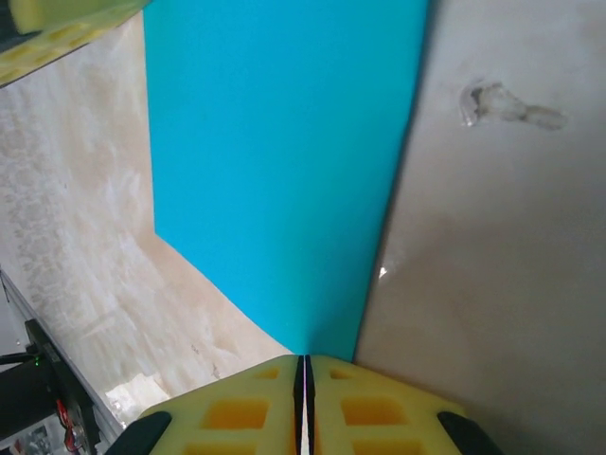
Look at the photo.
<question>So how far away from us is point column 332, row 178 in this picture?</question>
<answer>Roughly 7.6 centimeters.</answer>
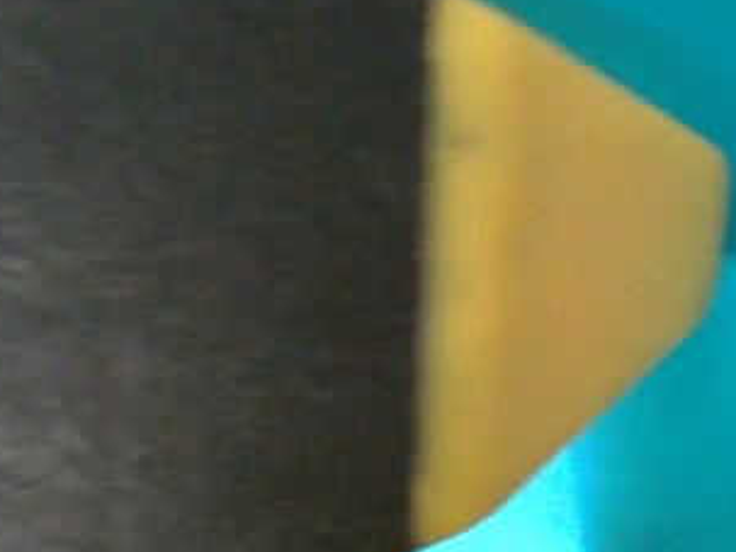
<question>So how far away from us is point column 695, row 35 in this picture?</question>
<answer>Roughly 9.4 centimeters.</answer>
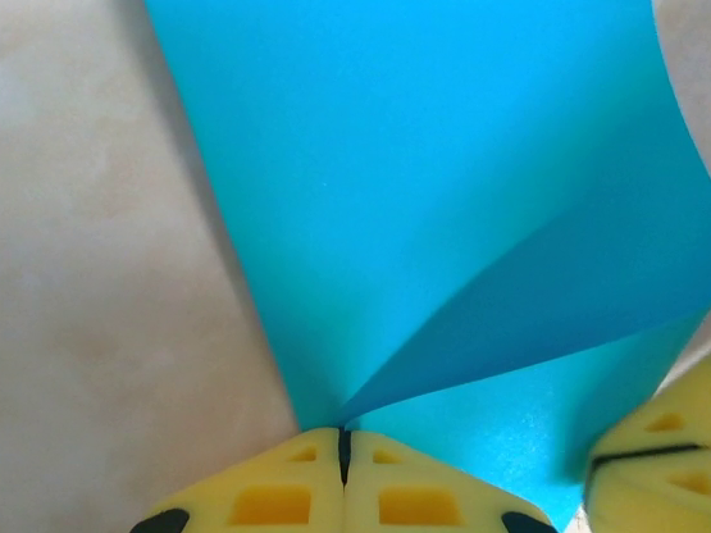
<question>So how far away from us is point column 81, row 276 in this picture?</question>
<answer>Roughly 6.8 centimeters.</answer>
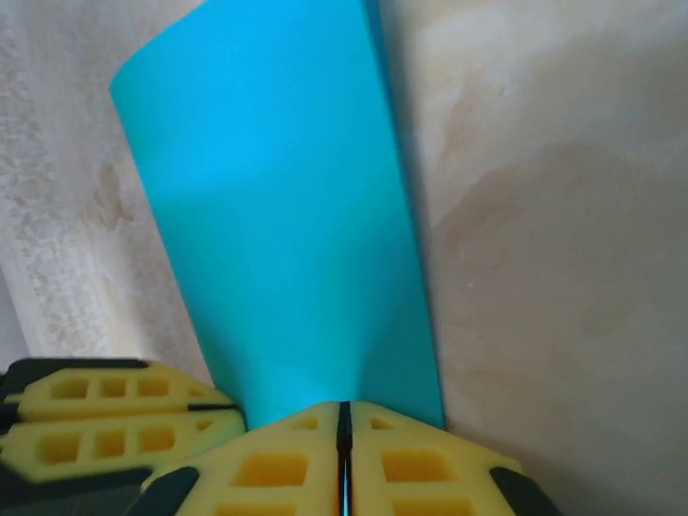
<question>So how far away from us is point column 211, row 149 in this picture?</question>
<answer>Roughly 10.8 centimeters.</answer>
